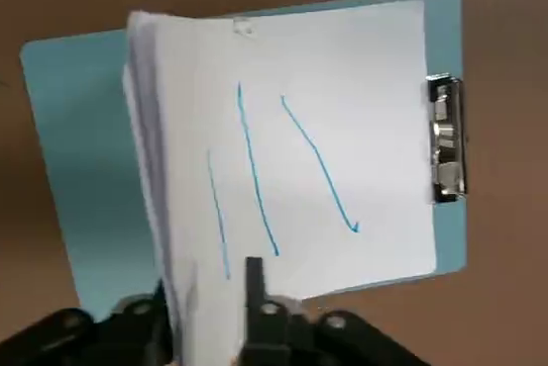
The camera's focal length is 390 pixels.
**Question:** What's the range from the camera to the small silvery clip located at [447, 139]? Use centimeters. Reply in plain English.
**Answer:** From where the picture was taken, the small silvery clip located at [447, 139] is about 29.8 centimeters away.

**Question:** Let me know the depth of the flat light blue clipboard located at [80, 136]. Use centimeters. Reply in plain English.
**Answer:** The camera sees the flat light blue clipboard located at [80, 136] at a depth of 27.4 centimeters.

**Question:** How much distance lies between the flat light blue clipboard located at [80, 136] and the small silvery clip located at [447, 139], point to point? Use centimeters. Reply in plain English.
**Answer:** The distance of the flat light blue clipboard located at [80, 136] from the small silvery clip located at [447, 139] is about 27.2 centimeters.

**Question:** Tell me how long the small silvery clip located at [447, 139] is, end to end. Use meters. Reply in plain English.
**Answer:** From one end to the other, the small silvery clip located at [447, 139] is roughly 0.100 meters.

